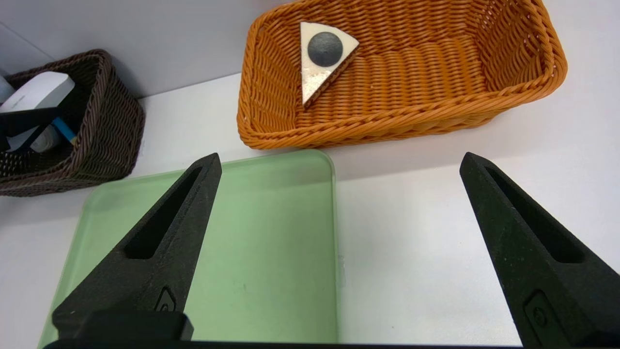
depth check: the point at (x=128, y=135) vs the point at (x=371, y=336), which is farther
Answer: Measured from the camera, the farther of the point at (x=128, y=135) and the point at (x=371, y=336) is the point at (x=128, y=135).
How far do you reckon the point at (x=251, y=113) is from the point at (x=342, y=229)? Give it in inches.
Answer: distance from the point at (x=251, y=113) to the point at (x=342, y=229) is roughly 6.2 inches
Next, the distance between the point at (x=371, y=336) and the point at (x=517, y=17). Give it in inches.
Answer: The Euclidean distance from the point at (x=371, y=336) to the point at (x=517, y=17) measures 13.0 inches.
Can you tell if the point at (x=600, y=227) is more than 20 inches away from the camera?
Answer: no
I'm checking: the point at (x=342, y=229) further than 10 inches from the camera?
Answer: yes
